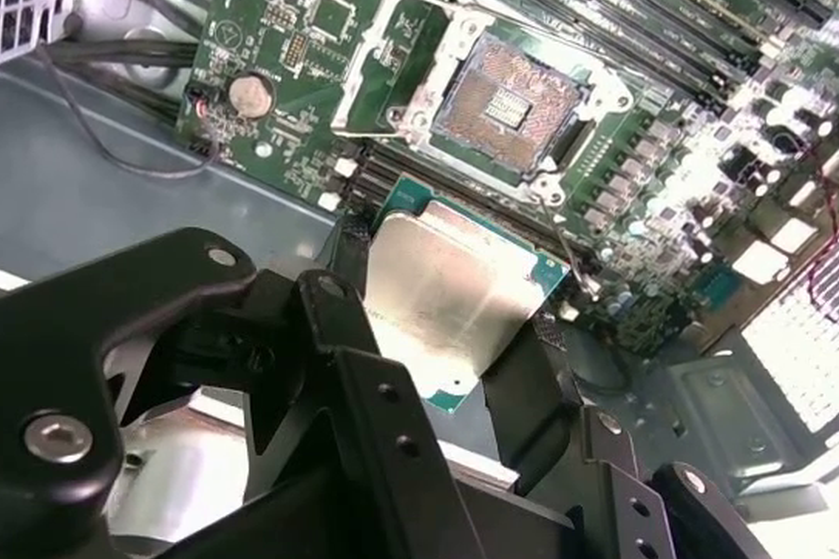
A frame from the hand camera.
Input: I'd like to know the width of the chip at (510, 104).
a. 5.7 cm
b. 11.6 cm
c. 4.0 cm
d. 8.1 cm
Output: a. 5.7 cm
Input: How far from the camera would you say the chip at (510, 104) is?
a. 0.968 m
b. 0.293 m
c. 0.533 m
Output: b. 0.293 m
